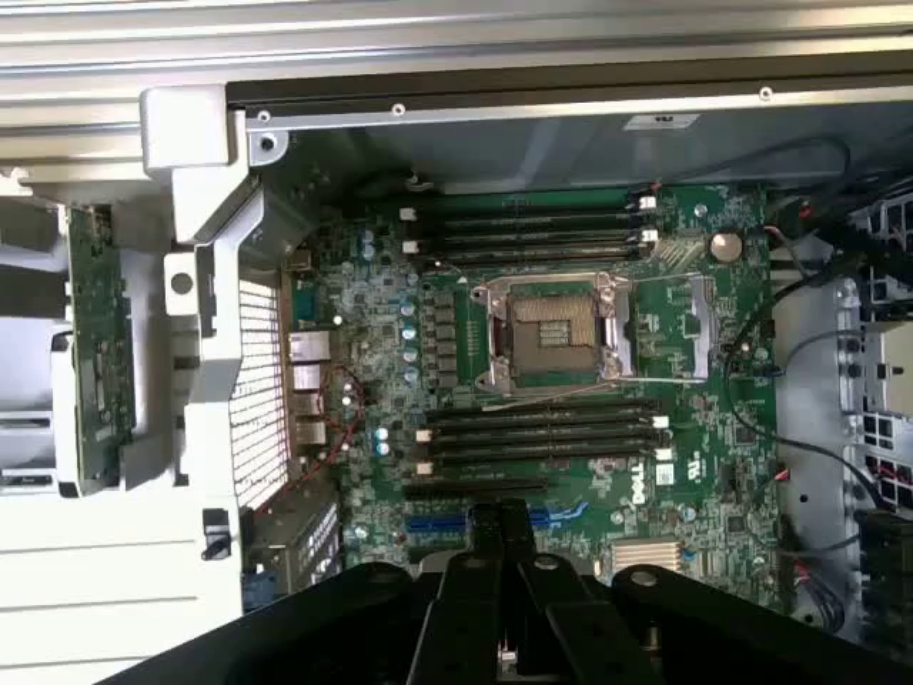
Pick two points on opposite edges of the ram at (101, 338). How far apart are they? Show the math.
Real size ≈ 16.2 cm
Edges: (97, 206), (107, 485)
Size in pixels = √((107 - 97)² + (485 - 206)²) = 279 px
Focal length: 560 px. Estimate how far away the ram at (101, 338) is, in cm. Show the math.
Depth = focal length · real size / size in pixels = 560 · 16.2 / 279 = 32.5 cm
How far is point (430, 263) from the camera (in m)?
0.356
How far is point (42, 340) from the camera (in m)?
0.367
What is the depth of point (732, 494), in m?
0.362
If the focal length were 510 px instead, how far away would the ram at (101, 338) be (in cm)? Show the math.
Depth = focal length · real size / size in pixels = 510 · 16.2 / 279 = 29.6 cm
